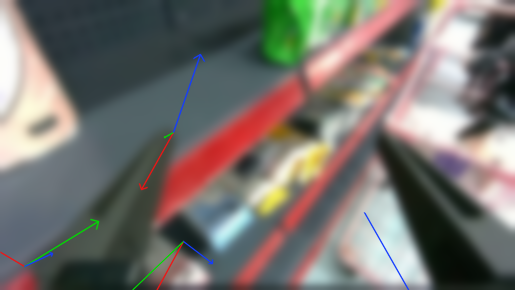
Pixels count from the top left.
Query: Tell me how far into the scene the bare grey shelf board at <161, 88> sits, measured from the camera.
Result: 0.359 meters
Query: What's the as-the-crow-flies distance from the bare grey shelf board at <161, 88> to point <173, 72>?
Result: 0.048 meters
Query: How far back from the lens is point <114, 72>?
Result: 0.398 meters
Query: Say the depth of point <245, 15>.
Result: 0.590 meters
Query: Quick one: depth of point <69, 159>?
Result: 0.267 meters
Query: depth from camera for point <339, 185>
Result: 1.248 meters
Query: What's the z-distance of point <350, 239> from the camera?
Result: 1.133 meters
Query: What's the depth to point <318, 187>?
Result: 0.784 meters
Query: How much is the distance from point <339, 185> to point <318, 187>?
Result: 0.512 meters
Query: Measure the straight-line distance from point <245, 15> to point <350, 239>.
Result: 0.976 meters
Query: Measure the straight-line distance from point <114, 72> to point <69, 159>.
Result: 0.184 meters
